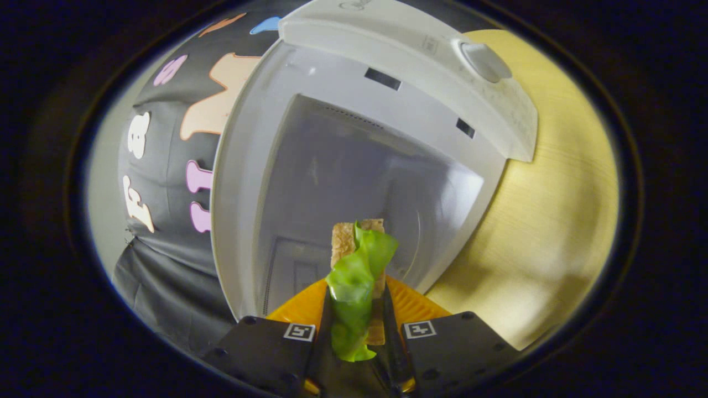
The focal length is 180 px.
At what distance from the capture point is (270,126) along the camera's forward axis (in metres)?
0.080

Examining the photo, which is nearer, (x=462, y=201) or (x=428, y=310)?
(x=428, y=310)

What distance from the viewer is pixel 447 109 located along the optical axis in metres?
0.101

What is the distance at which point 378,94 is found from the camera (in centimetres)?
9.0

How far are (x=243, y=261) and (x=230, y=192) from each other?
0.210ft

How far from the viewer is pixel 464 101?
8.7cm

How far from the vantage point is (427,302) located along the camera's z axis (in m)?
0.088

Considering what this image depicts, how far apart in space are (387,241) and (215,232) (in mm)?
124

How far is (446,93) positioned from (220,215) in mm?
176

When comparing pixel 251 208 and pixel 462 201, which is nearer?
pixel 251 208

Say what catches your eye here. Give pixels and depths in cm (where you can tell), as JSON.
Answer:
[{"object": "green lettuce leaf", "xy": [354, 287], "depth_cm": 10.1}, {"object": "table", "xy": [553, 221]}]

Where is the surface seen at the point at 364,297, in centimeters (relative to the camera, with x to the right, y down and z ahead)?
(0.7, 6.7, 9.8)

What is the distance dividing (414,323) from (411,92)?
151 millimetres

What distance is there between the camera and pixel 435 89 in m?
0.085

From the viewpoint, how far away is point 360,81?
3.22 inches

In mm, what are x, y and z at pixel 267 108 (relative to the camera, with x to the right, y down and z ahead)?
(-47, -58, 75)

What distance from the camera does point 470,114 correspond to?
97 mm
